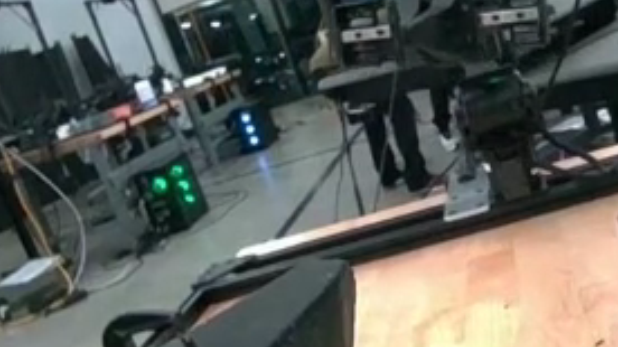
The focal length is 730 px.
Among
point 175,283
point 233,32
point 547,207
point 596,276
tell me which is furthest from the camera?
point 233,32

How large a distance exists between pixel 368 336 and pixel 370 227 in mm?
255

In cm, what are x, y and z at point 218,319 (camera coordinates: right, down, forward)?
(-0.9, 1.6, 8.4)

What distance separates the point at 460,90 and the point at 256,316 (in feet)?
2.231

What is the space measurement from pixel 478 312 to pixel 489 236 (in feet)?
0.529

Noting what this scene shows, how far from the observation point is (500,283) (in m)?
0.613

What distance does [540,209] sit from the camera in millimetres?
730

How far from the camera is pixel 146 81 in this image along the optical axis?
5.348m

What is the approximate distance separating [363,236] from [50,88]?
4420 millimetres

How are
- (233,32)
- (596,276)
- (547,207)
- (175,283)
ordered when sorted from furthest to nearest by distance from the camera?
(233,32)
(175,283)
(547,207)
(596,276)

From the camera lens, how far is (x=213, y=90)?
221.86 inches

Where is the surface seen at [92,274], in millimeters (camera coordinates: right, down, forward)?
(-1246, 599, 4754)

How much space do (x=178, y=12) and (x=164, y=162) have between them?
4.083 ft

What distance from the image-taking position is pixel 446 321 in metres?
0.584

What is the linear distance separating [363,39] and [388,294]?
0.238 metres

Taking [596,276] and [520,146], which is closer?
[596,276]

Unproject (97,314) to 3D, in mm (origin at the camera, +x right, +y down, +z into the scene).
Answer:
(-1018, 702, 3968)

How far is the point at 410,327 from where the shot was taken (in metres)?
0.601

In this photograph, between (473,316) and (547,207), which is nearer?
(473,316)

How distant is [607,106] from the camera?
41.59 inches

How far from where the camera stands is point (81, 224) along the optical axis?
16.101ft

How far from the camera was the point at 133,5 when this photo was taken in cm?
556.1
